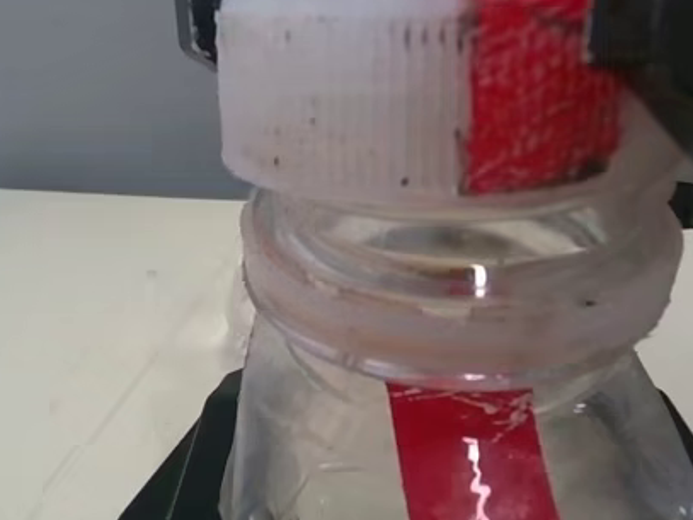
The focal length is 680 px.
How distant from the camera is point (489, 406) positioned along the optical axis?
0.061 meters

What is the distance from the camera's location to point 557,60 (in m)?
0.063

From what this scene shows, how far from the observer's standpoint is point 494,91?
2.52 inches

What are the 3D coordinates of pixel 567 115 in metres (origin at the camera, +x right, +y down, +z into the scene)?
(0.021, -0.014, 0.065)

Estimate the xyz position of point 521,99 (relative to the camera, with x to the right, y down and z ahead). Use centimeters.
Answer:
(1.7, -1.5, 6.4)

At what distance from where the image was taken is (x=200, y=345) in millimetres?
450

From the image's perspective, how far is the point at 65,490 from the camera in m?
0.339

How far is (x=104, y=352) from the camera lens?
450 millimetres

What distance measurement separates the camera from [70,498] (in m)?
0.334

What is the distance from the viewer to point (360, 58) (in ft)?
0.216

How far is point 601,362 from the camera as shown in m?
0.063

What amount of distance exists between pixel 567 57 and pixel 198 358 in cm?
40.2

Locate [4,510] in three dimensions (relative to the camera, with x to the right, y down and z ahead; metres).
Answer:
(-0.170, 0.124, 0.328)
